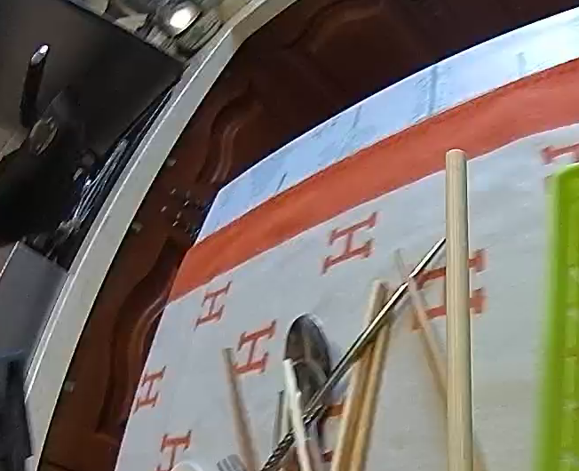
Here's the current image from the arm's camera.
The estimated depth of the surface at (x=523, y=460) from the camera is 7.7 inches.
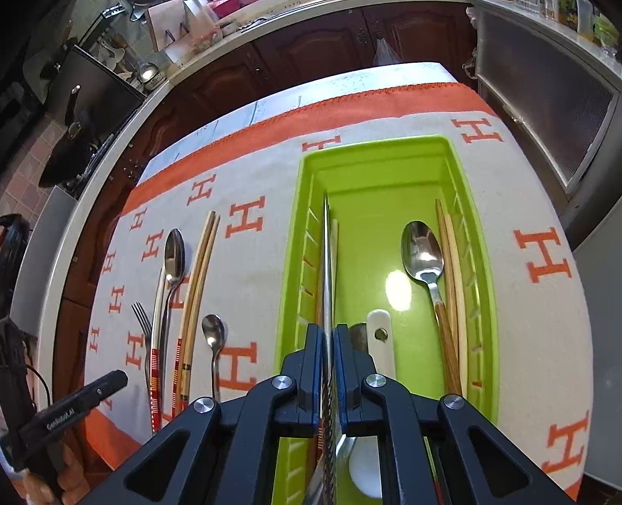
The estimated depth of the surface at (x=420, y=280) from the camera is 6.1 inches.
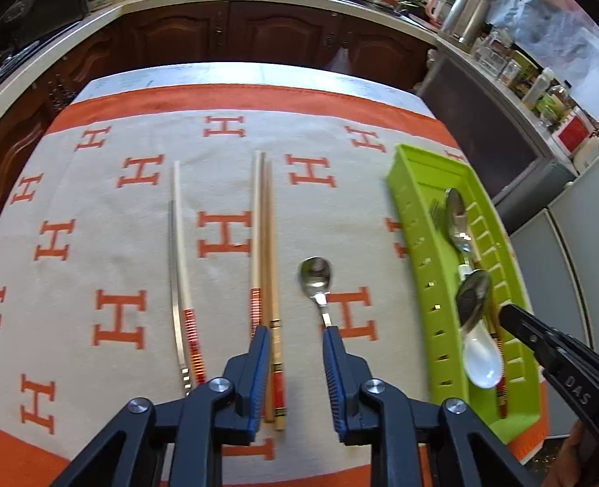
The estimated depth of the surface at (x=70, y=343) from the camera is 5.5 inches.
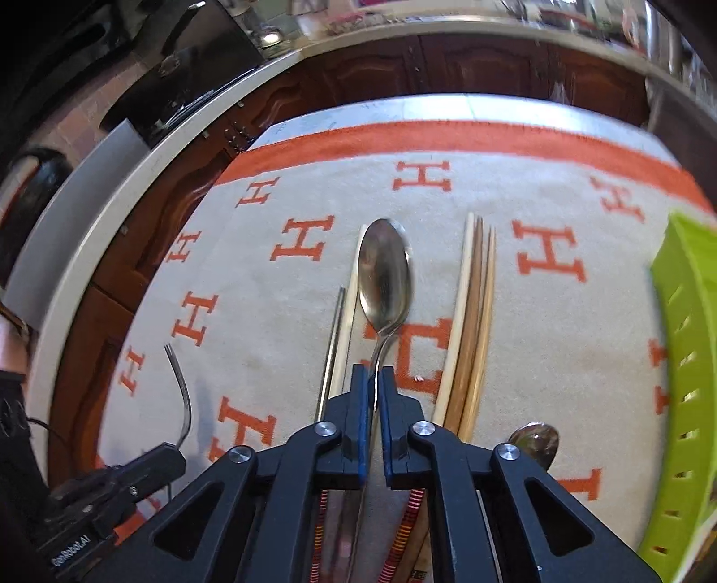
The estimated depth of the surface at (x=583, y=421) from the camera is 3.7 inches.
